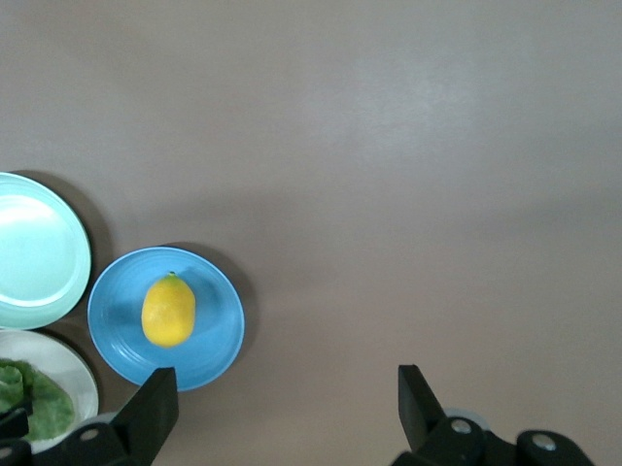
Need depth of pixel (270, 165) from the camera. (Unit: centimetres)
Estimated at 46.4 centimetres.
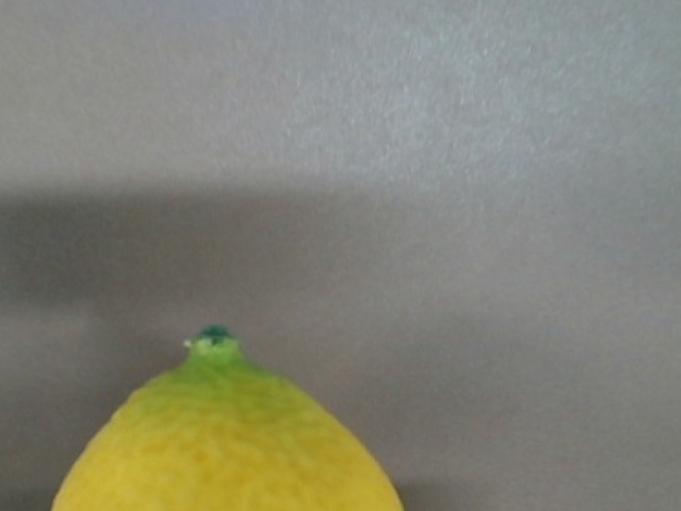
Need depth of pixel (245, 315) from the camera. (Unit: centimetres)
Estimated at 18.0 centimetres.
